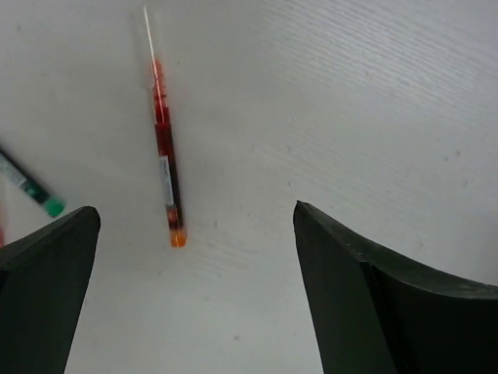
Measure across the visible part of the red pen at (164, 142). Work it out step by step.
Physical size ≈ 14.2 cm
Edges: (146, 7), (179, 246)
Size in pixels = √((179 − 146)² + (246 − 7)²) = 241 px
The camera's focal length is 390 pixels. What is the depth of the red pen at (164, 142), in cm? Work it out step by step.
Depth = focal length × physical size / size in pixels = 390 × 14.2 / 241 = 23.0 cm
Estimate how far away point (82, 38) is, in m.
0.221
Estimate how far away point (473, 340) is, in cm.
5.1
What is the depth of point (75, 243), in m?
0.124
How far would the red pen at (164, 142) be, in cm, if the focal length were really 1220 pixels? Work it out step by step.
Depth = focal length × physical size / size in pixels = 1220 × 14.2 / 241 = 71.9 cm
